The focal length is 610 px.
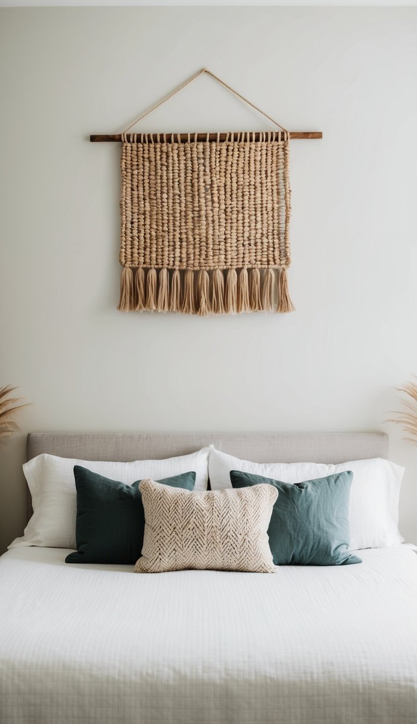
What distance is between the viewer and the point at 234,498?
7.32 ft

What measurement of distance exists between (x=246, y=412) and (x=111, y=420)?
626 millimetres

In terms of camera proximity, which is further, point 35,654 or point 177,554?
point 177,554

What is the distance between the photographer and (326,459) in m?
2.72

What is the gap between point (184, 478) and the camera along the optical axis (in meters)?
2.46

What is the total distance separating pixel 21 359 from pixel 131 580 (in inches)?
47.5

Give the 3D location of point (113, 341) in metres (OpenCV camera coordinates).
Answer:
(-0.44, -0.09, 2.82)

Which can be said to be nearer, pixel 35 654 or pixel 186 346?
pixel 35 654

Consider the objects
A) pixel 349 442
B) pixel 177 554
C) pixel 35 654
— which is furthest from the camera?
pixel 349 442

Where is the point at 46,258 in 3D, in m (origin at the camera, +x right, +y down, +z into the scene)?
(-0.75, -0.48, 2.82)

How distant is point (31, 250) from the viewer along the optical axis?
2819 mm

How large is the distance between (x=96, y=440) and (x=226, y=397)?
62 cm

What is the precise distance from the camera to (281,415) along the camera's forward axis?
282 cm

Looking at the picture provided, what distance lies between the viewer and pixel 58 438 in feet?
9.05

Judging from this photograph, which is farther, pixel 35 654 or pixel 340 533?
pixel 340 533

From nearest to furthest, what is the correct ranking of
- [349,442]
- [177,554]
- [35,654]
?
[35,654]
[177,554]
[349,442]

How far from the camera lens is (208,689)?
5.16 feet

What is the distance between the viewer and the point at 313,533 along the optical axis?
7.49 feet

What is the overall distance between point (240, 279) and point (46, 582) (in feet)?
4.88

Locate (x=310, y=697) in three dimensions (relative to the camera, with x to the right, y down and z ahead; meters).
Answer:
(0.26, 0.86, 1.57)

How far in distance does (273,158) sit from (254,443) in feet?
4.21

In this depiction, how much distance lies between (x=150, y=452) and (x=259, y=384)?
581 millimetres

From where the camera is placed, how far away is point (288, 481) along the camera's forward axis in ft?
8.34
